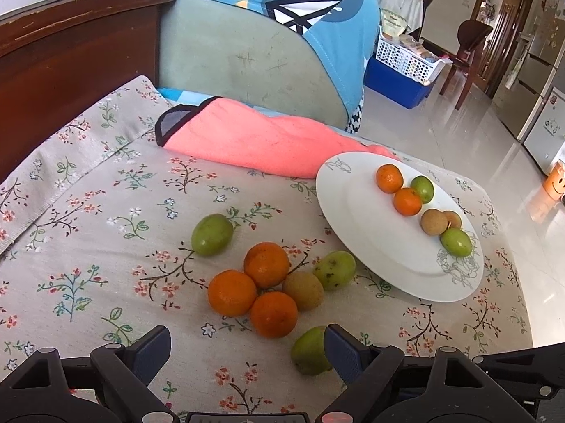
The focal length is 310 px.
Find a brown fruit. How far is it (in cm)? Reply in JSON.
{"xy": [304, 289], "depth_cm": 20.3}
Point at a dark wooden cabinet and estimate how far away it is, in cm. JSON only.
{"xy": [22, 75], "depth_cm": 18.9}
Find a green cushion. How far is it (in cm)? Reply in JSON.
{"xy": [231, 55], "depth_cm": 38.8}
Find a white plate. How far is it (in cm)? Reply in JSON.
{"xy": [371, 236], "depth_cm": 26.7}
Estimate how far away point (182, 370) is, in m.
0.180
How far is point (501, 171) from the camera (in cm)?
130.4
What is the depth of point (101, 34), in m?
0.257
